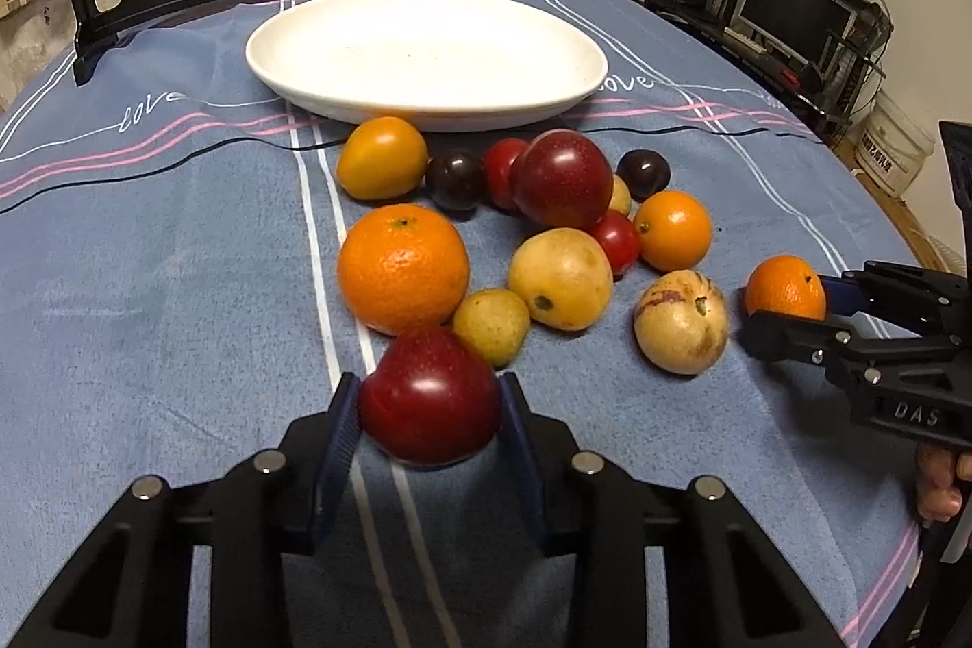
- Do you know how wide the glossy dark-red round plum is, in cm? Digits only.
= 3.8
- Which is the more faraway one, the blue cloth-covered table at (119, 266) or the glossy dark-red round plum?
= blue cloth-covered table
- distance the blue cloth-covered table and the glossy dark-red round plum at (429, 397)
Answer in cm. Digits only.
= 15.9
